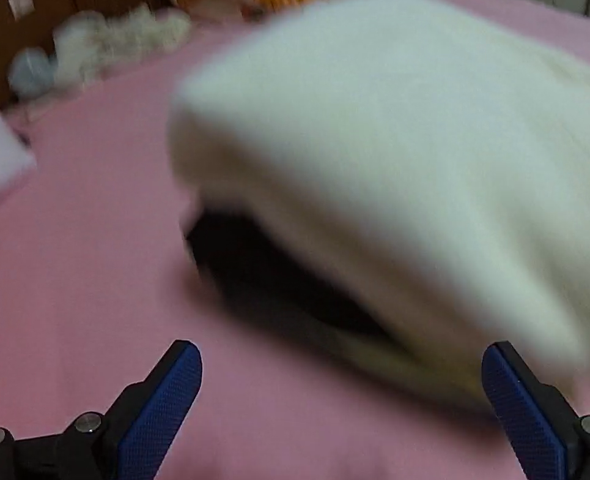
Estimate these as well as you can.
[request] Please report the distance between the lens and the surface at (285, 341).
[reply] Looks like 255 mm.
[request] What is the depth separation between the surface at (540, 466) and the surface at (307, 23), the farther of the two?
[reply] The surface at (307, 23) is 142 mm farther back.
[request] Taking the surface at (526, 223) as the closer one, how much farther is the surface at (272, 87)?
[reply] The gap is 35 mm.
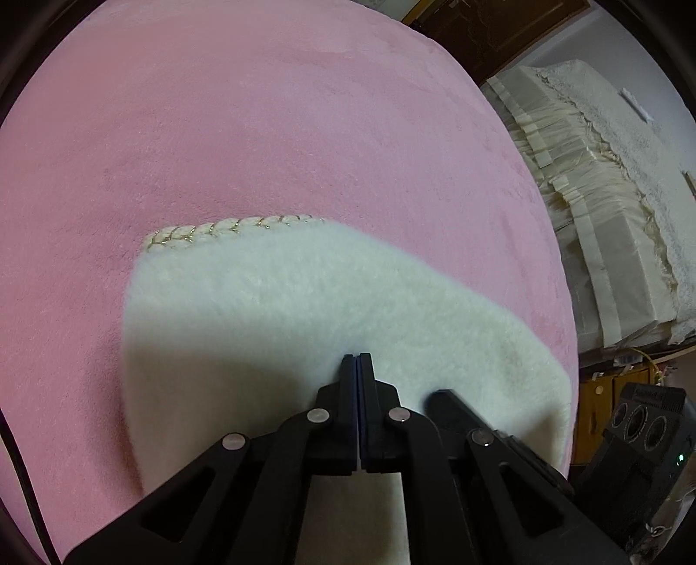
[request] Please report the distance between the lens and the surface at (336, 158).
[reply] Looks like 173 mm.
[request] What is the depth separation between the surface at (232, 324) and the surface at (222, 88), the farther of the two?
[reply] The surface at (222, 88) is 49 mm farther back.
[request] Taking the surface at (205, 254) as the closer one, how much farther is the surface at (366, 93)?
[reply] The gap is 129 mm.
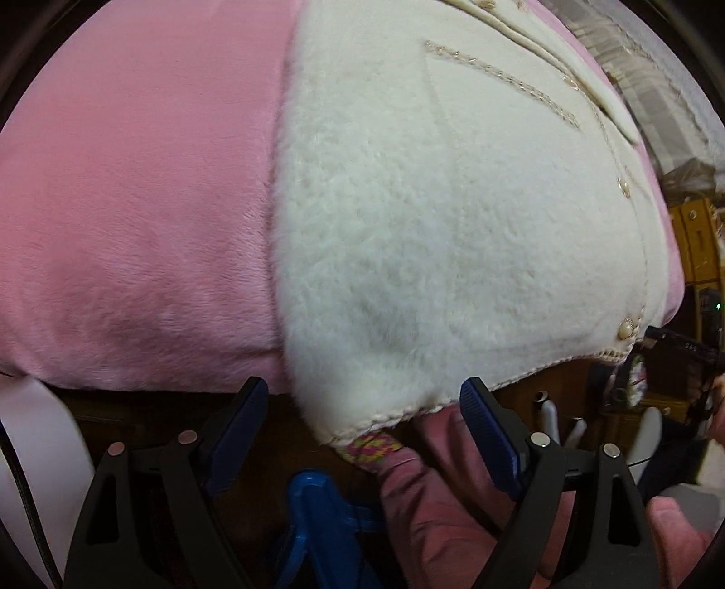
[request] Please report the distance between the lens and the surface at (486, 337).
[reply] Looks like 129 mm.
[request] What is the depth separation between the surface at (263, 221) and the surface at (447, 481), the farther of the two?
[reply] The surface at (447, 481) is 386 mm farther back.
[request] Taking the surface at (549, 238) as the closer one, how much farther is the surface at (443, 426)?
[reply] The gap is 409 mm.
